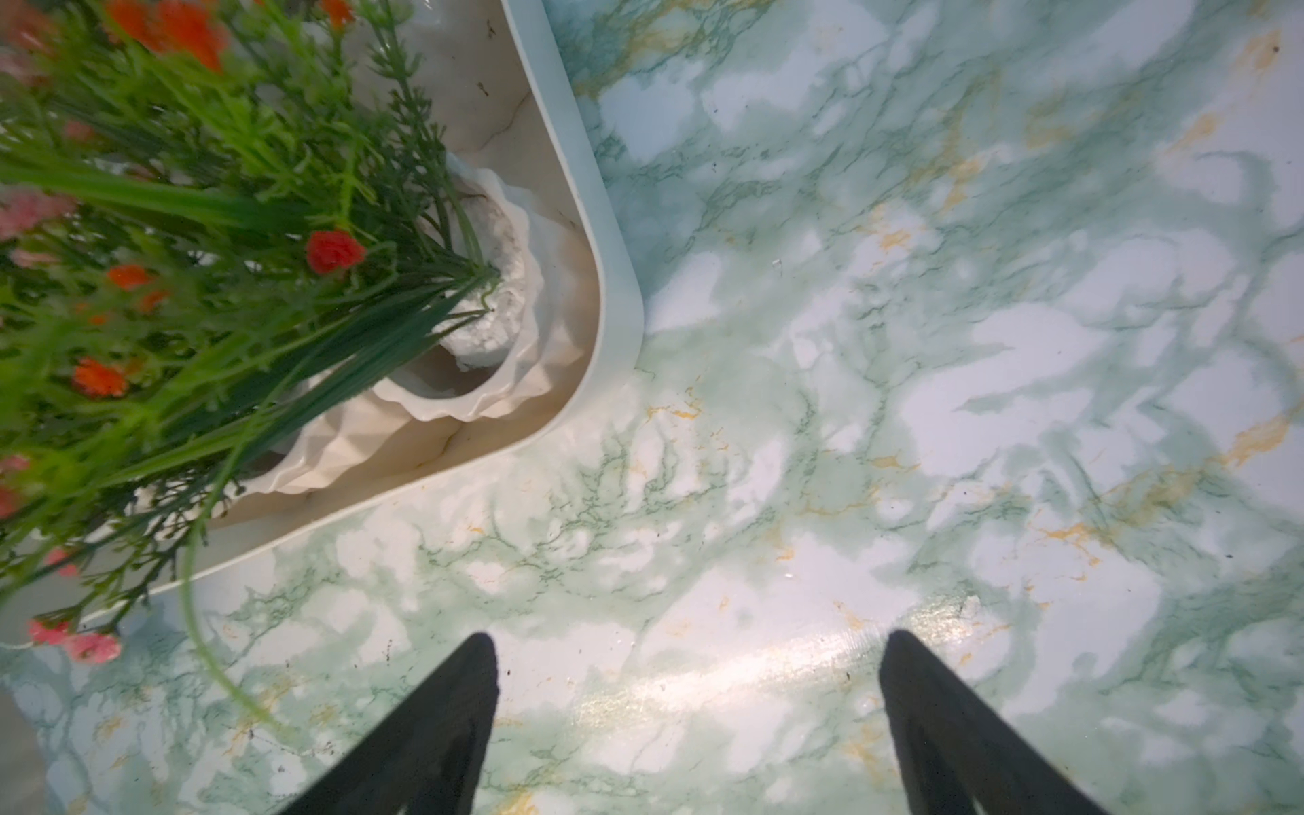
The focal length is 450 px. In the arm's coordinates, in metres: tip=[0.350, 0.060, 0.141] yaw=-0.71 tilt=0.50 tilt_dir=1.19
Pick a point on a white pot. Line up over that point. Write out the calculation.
White pot: at (545, 252)
Spot straight below the gripper: (725, 513)
Error right in the picture: about -0.056 m
Error up in the picture: about 0.097 m
Picture right, in the arm's axes = (cos(yaw), sin(yaw)) = (cos(-0.71), sin(-0.71)) = (0.758, -0.652)
Picture up, in the arm's axes = (-sin(yaw), cos(yaw)) = (0.652, 0.758)
Move = error right * picture right + error up * picture up = -0.056 * (0.758, -0.652) + 0.097 * (0.652, 0.758) = (0.021, 0.110) m
Target = tip + move = (0.350, 0.060) + (0.021, 0.110) = (0.371, 0.170) m
Distance to move = sqrt(0.021^2 + 0.110^2) = 0.112 m
Lined up already (within 0.02 m)? 0.112 >= 0.02, so no
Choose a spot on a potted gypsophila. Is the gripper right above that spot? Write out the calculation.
Potted gypsophila: at (242, 259)
Spot straight below the gripper: (725, 513)
Error right in the picture: about -0.094 m
Error up in the picture: about 0.077 m
Picture right, in the arm's axes = (cos(yaw), sin(yaw)) = (cos(-0.71), sin(-0.71)) = (0.758, -0.652)
Picture up, in the arm's axes = (-sin(yaw), cos(yaw)) = (0.652, 0.758)
Move = error right * picture right + error up * picture up = -0.094 * (0.758, -0.652) + 0.077 * (0.652, 0.758) = (-0.021, 0.120) m
Target = tip + move = (0.350, 0.060) + (-0.021, 0.120) = (0.329, 0.180) m
Distance to move = sqrt((-0.021)^2 + 0.120^2) = 0.122 m
Lined up (within 0.02 m)? 0.122 >= 0.02, so no
